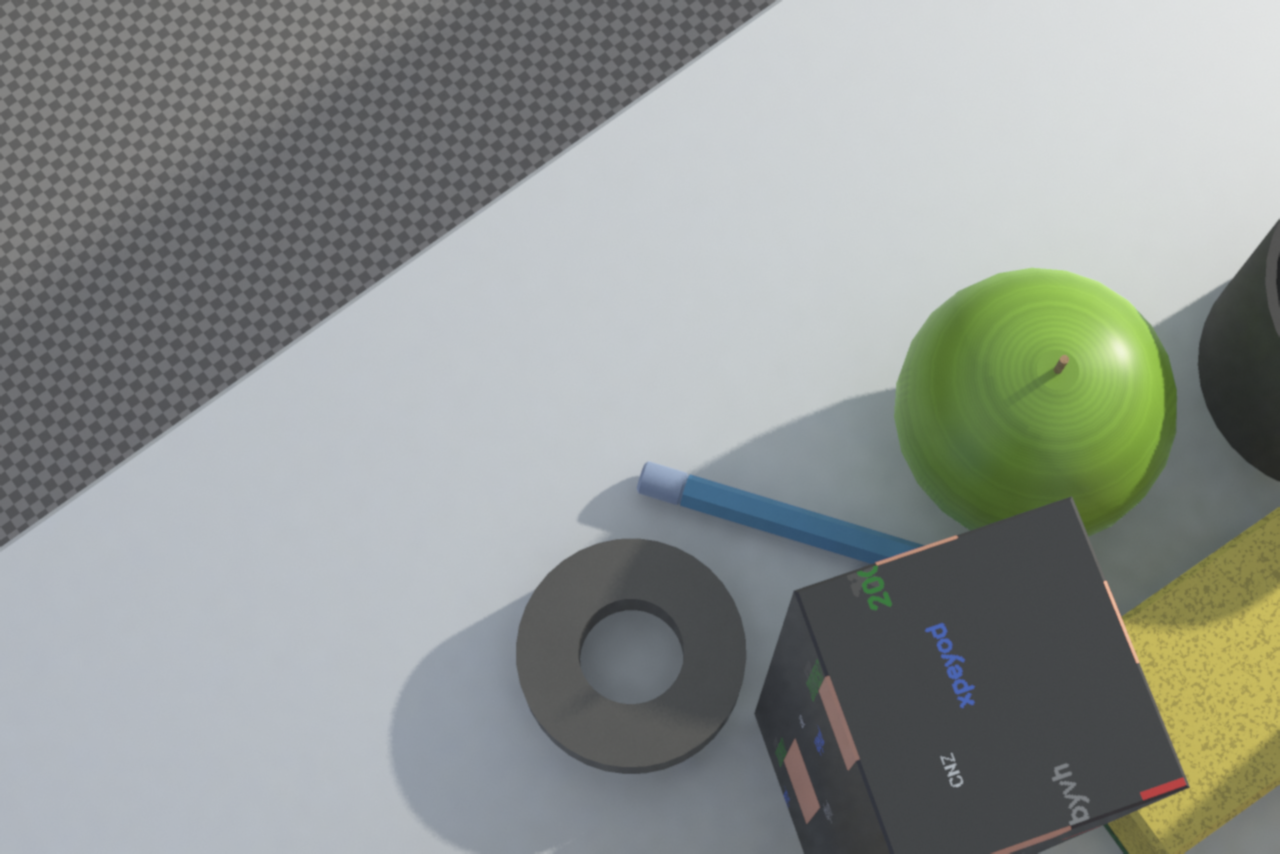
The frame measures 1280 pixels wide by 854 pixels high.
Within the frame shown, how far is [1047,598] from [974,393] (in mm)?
151

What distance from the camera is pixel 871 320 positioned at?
2.261 feet

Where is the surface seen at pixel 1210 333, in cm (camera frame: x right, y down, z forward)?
(18.0, -2.9, 67.1)

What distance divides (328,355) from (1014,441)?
0.224m

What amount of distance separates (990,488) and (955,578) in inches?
5.89

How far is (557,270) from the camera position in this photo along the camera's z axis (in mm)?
694

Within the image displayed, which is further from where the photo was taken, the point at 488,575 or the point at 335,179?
the point at 335,179

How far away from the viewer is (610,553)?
650mm

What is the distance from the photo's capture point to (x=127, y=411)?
157.3 cm

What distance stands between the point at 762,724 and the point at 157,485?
20.6 centimetres

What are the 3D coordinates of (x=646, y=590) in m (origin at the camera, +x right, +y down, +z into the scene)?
(0.002, 0.050, 0.646)

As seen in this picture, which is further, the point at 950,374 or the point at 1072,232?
the point at 1072,232

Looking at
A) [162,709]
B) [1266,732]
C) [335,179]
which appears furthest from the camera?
[335,179]

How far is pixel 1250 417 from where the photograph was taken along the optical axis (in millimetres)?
651

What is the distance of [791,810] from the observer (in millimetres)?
637

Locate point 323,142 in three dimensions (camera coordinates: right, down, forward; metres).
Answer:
(-0.242, -0.218, 1.630)

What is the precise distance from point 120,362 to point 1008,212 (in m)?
1.020

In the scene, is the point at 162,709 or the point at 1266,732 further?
the point at 162,709

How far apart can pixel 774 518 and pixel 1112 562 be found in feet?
0.352

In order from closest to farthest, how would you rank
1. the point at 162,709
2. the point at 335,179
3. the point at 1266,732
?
the point at 1266,732 → the point at 162,709 → the point at 335,179

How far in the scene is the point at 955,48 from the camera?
0.714m

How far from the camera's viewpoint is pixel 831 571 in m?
0.667

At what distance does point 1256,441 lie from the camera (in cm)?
65.9
